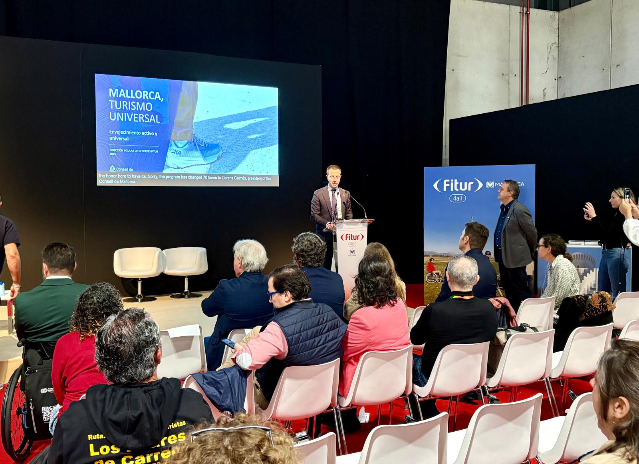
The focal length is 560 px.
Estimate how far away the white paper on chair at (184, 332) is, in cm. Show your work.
Edge pixels: (168, 333), (200, 329)
Actual size: about 19.0 cm
Size in the image = sqrt((200 - 168)^2 + (333 - 329)^2) = 32 px
Distance from the camera = focal length * actual size / size in the image = 560 * 19.0 / 32 = 332.5 cm
